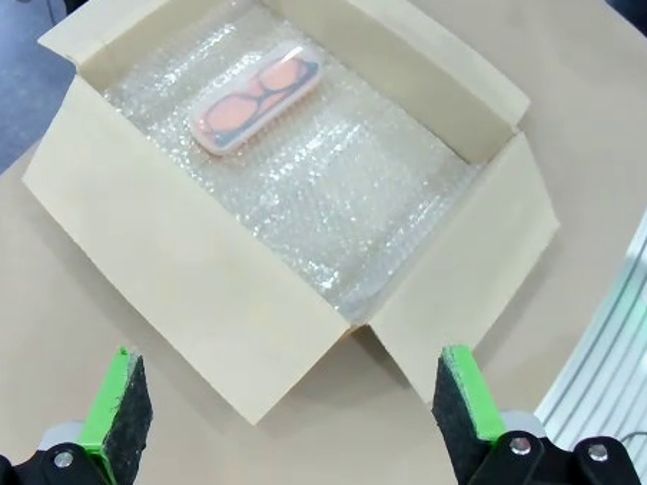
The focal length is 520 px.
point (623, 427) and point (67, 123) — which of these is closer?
point (67, 123)

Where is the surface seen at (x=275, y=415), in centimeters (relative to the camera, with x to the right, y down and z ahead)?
(-4.2, 16.1, 46.2)

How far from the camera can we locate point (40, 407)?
428 millimetres

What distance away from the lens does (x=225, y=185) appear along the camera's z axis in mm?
515

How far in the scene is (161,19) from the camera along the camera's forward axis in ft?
1.637

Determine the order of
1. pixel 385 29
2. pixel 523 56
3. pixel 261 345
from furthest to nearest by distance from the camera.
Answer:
pixel 523 56 > pixel 385 29 > pixel 261 345

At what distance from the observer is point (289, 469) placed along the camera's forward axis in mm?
448

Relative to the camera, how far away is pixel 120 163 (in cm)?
43.1

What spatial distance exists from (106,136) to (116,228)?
84 mm

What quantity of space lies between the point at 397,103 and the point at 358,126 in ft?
0.181

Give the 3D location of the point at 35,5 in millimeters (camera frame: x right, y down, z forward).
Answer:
(-1072, -897, 1596)

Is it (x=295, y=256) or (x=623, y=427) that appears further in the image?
(x=623, y=427)

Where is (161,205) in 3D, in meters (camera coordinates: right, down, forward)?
(-0.137, -0.031, 0.424)

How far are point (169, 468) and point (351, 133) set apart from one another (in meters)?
0.387

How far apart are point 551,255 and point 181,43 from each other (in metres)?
0.483

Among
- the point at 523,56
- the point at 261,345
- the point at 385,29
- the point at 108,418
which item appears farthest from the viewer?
the point at 523,56

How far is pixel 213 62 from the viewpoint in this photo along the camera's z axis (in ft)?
1.831

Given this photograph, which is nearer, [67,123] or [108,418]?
[108,418]

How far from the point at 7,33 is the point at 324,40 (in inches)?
63.01

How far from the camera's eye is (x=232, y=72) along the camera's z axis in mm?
558

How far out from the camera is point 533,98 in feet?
2.021

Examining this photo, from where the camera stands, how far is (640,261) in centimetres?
73.0

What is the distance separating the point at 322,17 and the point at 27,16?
5.284 ft
